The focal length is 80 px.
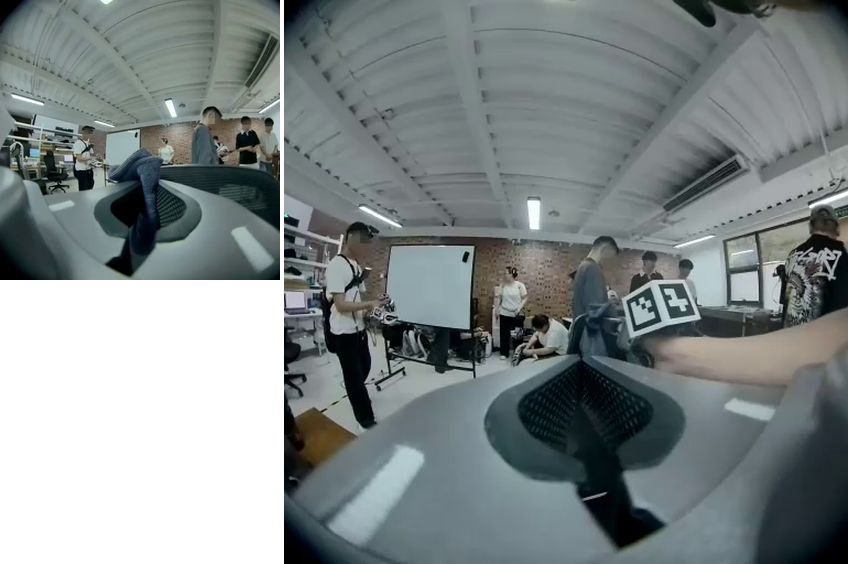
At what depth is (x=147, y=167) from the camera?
0.092m

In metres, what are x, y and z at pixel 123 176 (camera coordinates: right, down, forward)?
(-0.021, 0.045, 0.099)

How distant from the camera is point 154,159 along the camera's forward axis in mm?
95

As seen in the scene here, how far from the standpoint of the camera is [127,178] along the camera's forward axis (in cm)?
9.9

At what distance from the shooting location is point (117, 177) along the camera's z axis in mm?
99

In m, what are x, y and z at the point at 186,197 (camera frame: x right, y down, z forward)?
(0.038, 0.050, 0.057)

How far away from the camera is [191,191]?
63 millimetres

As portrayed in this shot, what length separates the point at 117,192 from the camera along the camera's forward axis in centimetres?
6.9

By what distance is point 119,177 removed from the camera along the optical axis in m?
0.099

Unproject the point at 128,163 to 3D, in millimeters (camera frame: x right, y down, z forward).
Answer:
(-14, 28, 98)

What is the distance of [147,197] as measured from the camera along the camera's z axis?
8.7cm

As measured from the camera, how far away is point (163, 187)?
8.2 centimetres
